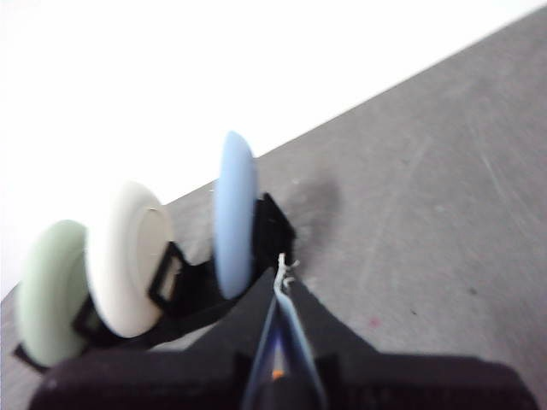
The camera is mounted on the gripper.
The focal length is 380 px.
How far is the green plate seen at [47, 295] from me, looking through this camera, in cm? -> 45.9 centimetres
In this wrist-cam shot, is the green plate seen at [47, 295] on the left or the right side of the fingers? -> left
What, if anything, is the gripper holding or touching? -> The gripper does not appear to be holding any object.
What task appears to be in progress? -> The task is not certain, but it may involve placing plate-like discs into a rack or removing them from it.
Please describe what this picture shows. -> The picture shows a tilted view of a grey surface against a white background, with pale green, white and light blue rounded discs standing upright in a black rack on the left and a dark gripper at the bottom.
